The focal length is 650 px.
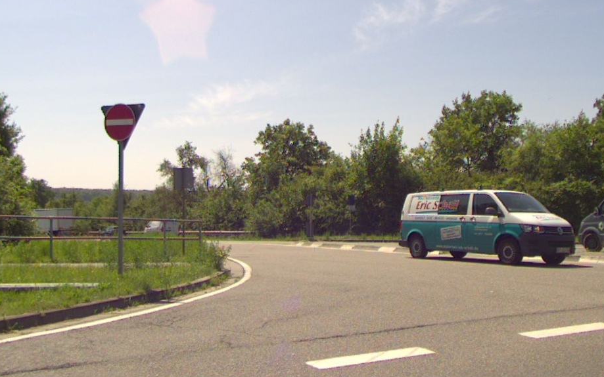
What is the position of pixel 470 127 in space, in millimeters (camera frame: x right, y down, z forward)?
(12013, -4238, 47297)

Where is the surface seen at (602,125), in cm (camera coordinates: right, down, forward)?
(1796, -362, 4016)

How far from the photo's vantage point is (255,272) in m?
12.8

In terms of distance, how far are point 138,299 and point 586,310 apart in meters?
5.96

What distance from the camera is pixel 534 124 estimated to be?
142 ft

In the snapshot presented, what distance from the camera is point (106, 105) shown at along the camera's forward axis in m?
10.6

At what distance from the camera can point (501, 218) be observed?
16886mm

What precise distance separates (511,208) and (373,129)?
2660 cm

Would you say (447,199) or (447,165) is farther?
(447,165)

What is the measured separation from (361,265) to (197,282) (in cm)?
485

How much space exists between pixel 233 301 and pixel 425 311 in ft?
8.20

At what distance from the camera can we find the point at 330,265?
14582 mm

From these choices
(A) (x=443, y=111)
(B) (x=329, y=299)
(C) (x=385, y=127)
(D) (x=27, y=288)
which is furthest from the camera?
(A) (x=443, y=111)

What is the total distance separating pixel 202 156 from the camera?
71.8 meters

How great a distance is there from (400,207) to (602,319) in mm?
12374

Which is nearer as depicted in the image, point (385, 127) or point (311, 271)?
point (311, 271)

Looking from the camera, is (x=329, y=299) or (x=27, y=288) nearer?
(x=27, y=288)

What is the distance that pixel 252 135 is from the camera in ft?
193

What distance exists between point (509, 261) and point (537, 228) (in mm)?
1495

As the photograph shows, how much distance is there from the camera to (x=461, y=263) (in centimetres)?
1535

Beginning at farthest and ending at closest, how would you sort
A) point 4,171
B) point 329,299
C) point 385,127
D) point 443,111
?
1. point 443,111
2. point 385,127
3. point 4,171
4. point 329,299

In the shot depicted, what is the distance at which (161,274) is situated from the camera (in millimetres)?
10051

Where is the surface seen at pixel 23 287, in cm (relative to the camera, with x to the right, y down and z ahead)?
(-360, 123, 813)
